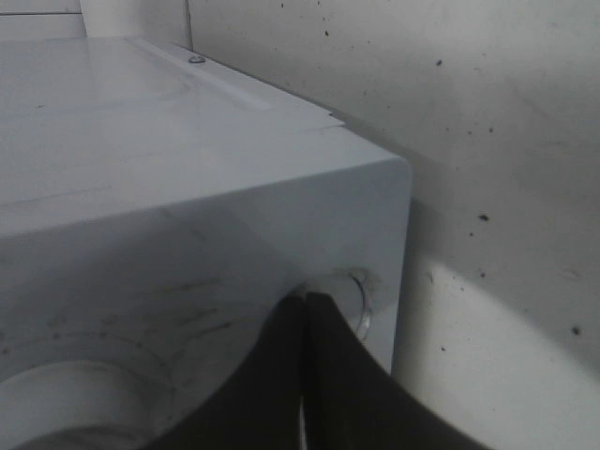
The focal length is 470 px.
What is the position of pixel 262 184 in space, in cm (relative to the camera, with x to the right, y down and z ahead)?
(-0.8, -0.5, 10.0)

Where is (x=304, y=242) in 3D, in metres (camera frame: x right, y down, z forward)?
(0.001, 0.008, 0.111)

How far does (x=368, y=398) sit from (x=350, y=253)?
51 mm

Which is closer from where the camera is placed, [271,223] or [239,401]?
[239,401]

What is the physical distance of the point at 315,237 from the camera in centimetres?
11.2

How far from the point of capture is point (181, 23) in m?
0.334

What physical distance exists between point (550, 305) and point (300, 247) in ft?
0.199

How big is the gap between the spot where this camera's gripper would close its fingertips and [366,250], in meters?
0.026

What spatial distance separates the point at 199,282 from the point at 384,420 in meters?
0.050

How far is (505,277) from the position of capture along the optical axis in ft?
0.400

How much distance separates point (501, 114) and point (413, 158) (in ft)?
0.114

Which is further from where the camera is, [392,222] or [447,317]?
[447,317]

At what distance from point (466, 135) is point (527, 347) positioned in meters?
0.057

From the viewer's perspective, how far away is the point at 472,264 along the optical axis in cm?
13.2

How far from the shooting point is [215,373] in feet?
0.369

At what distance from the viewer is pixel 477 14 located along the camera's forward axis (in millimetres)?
115

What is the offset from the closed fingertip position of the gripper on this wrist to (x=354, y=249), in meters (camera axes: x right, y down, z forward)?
(0.014, -0.020, 0.000)

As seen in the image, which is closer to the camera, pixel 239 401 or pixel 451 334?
pixel 239 401

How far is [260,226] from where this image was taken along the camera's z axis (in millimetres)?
103

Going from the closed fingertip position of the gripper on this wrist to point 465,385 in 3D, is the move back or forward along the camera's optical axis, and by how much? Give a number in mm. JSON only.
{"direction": "forward", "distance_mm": 23}

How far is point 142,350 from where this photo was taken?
100 millimetres

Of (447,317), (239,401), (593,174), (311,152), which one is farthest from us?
(447,317)

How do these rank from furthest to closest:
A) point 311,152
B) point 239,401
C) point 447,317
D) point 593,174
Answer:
point 447,317
point 311,152
point 593,174
point 239,401

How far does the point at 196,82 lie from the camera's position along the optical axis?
0.193 m

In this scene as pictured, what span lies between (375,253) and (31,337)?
80 mm

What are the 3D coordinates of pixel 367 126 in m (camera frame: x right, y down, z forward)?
(0.023, -0.028, 0.164)

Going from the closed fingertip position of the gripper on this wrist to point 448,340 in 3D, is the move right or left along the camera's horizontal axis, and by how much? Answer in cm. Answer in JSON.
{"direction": "right", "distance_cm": 4.6}
